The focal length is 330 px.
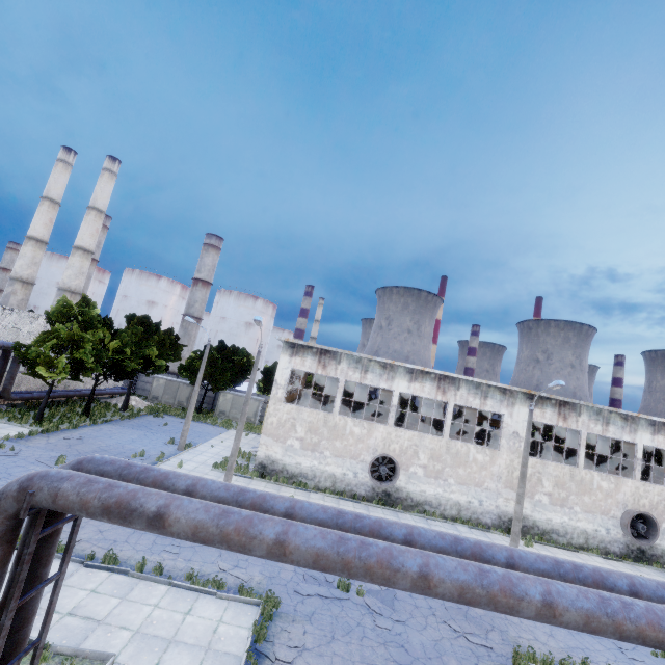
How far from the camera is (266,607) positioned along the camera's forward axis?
1059 cm

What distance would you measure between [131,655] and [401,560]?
833 cm

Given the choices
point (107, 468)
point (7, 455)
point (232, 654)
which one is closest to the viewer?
point (107, 468)

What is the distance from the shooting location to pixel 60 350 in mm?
26578

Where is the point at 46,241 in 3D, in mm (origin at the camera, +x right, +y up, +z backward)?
(-41675, 13236, -48406)

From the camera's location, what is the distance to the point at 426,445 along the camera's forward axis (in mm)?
24000

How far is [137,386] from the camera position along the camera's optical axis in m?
47.1

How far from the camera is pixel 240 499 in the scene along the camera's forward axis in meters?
6.10

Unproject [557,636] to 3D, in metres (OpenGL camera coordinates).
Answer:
(8.69, -11.74, -12.84)

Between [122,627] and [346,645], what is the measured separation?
6444 mm

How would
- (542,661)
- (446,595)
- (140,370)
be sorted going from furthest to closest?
(140,370) > (542,661) > (446,595)

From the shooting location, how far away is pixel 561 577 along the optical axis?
593 cm

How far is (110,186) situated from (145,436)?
135 feet

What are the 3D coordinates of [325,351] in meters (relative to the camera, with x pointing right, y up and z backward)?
(-0.51, -1.44, -24.91)

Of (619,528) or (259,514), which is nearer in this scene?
(259,514)

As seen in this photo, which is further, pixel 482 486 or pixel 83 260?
pixel 83 260

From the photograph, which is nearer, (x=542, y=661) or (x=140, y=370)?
(x=542, y=661)

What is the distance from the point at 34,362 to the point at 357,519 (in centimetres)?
2885

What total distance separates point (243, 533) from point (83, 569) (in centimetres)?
1019

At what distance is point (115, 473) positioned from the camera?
613cm

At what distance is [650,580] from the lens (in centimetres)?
614

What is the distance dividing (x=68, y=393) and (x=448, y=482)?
35135 millimetres

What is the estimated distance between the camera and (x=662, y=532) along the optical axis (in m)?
23.3
